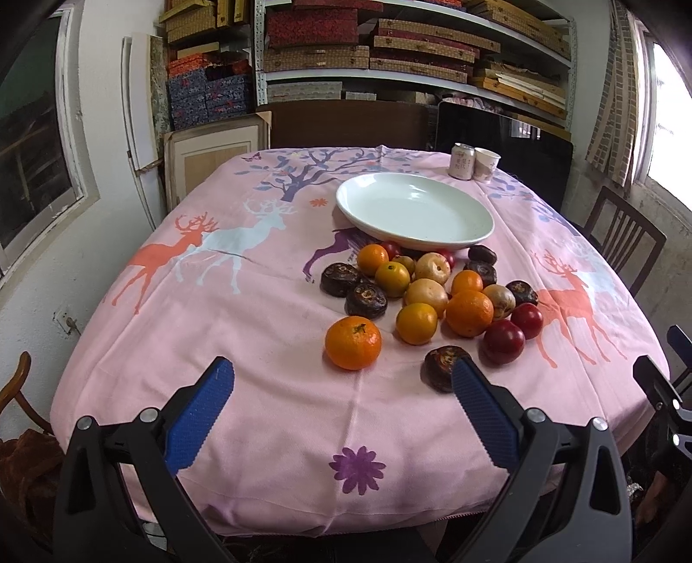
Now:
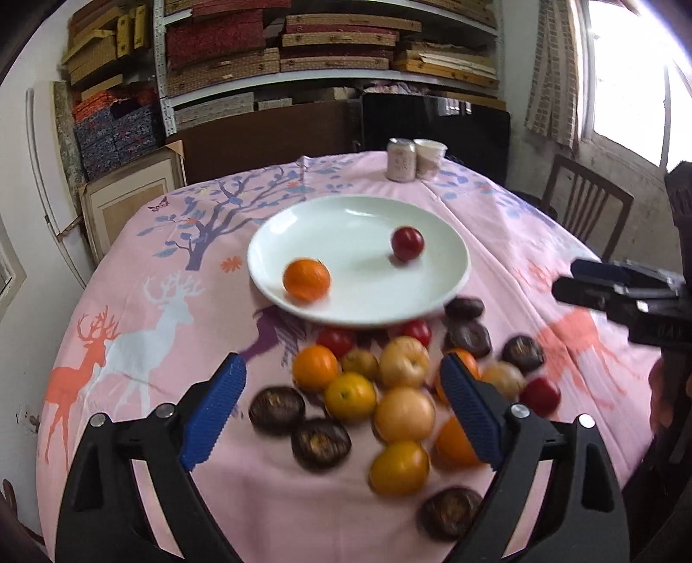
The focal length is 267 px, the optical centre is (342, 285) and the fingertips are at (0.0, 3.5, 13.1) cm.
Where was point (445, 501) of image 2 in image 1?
[445, 351]
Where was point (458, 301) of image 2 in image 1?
[478, 247]
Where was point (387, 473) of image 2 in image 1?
[409, 314]
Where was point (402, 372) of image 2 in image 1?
[429, 270]
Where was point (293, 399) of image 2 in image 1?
[354, 271]
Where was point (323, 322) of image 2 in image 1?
[383, 235]
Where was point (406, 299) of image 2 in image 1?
[442, 236]
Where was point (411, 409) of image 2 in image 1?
[431, 289]
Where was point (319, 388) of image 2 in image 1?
[373, 270]
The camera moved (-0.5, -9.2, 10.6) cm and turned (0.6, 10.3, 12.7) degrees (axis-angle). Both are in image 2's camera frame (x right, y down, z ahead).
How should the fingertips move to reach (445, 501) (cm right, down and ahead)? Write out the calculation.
Match in image 1: (445, 351)
Lens distortion: too large to triangulate
Estimated depth ≈ 11.3 cm
Right of the camera ≈ 6.3 cm
Down from the camera ≈ 13.2 cm
From the fingertips = (right, down, depth) - fingertips = (6.3, 13.2, 11.3) - (0.0, 3.5, 13.1) = (6.3, 9.7, -1.8) cm
If I closed now, would that point be between the fingertips? no
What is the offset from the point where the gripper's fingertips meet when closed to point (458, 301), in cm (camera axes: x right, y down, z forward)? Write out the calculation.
Match in image 1: (478, 247)
Lens distortion: too large to triangulate
Estimated depth ≈ 23.1 cm
Right of the camera ≈ 10.8 cm
Down from the camera ≈ 1.5 cm
From the fingertips = (right, down, depth) - fingertips = (10.8, 1.5, 23.1) - (0.0, 3.5, 13.1) = (10.8, -2.0, 10.0) cm
If I closed now, would that point be between the fingertips? no
